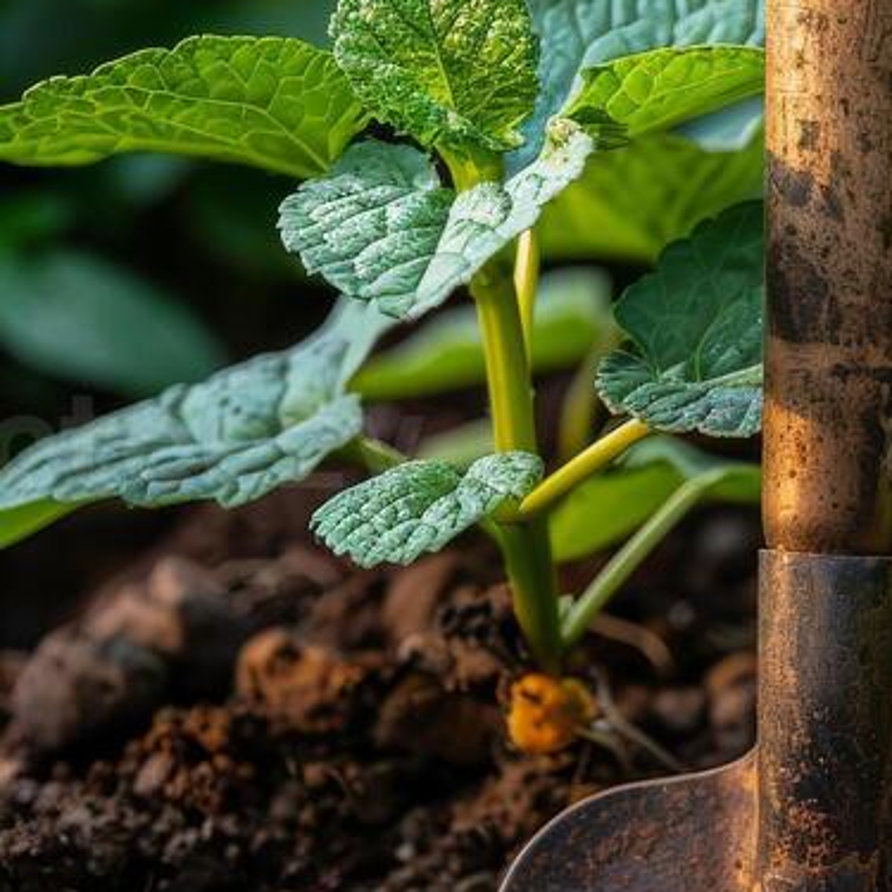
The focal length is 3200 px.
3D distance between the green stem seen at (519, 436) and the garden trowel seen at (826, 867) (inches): 3.2
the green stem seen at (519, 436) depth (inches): 19.2
